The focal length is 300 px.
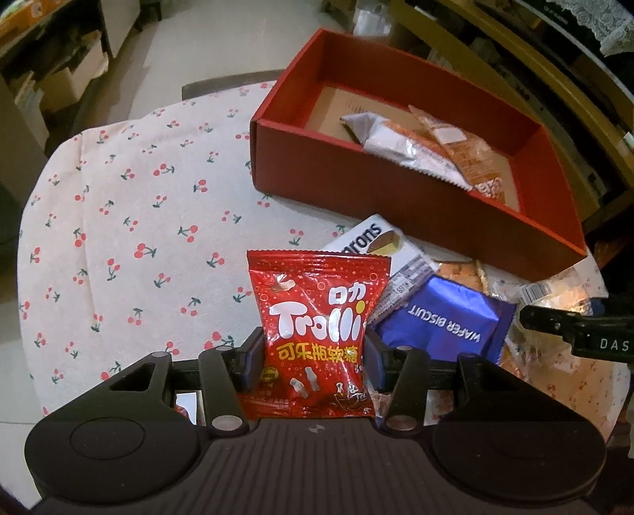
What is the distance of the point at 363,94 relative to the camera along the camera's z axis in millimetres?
295

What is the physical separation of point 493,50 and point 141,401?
0.649m

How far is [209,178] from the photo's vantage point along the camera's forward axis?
21.9 centimetres

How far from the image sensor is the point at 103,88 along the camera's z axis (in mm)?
651

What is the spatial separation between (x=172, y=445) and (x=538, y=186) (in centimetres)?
36.8

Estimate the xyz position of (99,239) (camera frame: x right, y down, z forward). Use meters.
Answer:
(-0.167, -0.021, 0.181)

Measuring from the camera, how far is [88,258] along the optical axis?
0.173 meters

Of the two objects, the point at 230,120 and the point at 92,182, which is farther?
the point at 230,120

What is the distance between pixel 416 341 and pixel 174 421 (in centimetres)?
14.8

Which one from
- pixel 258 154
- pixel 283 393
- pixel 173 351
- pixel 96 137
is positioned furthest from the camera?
pixel 96 137

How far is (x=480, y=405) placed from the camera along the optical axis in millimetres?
60

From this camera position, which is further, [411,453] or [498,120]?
[498,120]

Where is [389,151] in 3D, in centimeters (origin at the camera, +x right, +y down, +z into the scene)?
(4.1, -6.6, 15.8)

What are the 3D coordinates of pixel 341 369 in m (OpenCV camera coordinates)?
(0.011, 0.045, 0.126)

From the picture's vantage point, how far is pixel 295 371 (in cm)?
12.3

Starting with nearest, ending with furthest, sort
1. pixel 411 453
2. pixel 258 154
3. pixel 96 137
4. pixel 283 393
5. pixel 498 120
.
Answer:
pixel 411 453 → pixel 283 393 → pixel 258 154 → pixel 96 137 → pixel 498 120

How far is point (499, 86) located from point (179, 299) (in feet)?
1.817

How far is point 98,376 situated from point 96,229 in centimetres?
11.2

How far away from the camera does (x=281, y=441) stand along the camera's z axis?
5.4 cm

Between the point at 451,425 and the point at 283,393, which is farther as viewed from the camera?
the point at 283,393

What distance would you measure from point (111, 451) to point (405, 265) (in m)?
0.179

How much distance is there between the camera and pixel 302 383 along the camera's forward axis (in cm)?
12.2

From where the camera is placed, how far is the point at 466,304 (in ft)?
0.582
